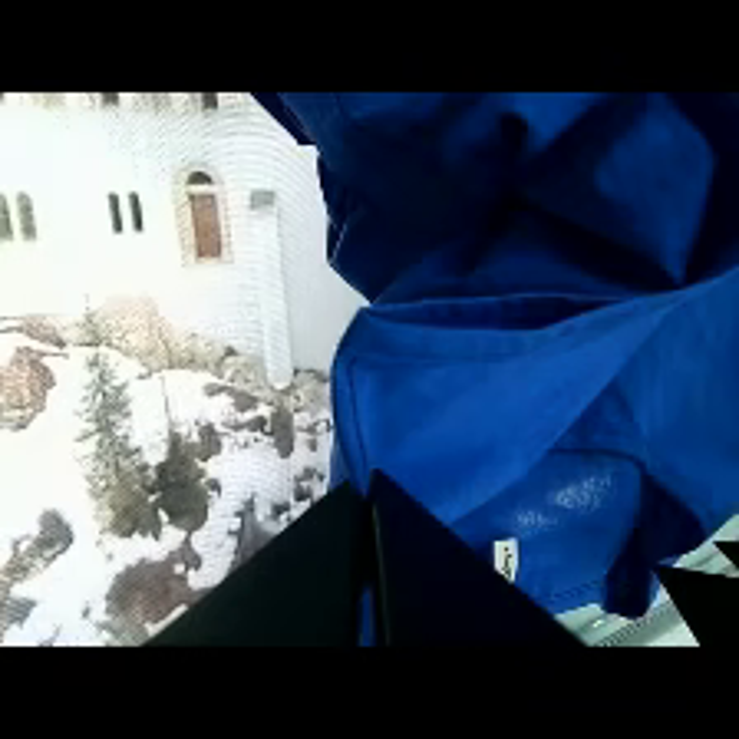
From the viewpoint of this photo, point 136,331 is 25 cm away.
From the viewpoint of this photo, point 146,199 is 25 cm away.
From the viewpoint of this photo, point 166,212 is 25 cm away.
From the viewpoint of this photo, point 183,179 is 26 cm away.
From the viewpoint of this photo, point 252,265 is 27 cm away.
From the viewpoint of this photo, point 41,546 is 24 cm away.
